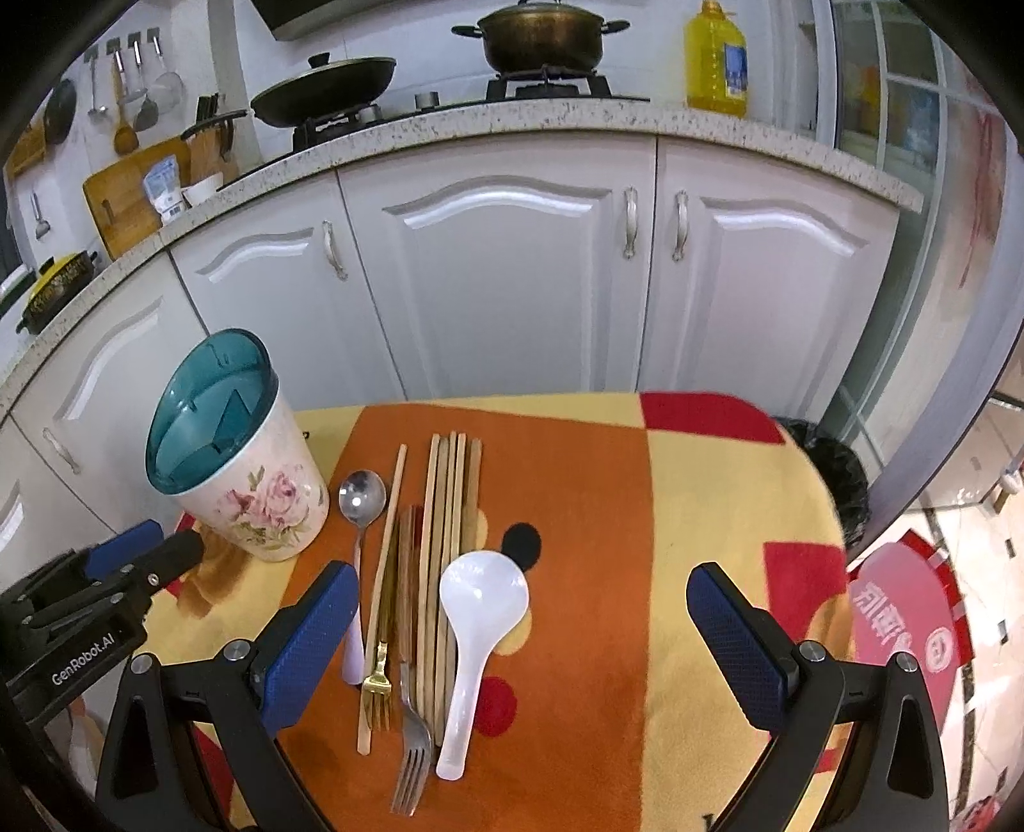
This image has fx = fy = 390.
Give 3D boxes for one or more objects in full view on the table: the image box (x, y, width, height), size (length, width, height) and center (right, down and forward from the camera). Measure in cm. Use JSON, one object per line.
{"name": "white spoon", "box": [436, 550, 93, 230], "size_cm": [14.0, 4.9, 1.9], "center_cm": [-1.8, 13.8, 18.7]}

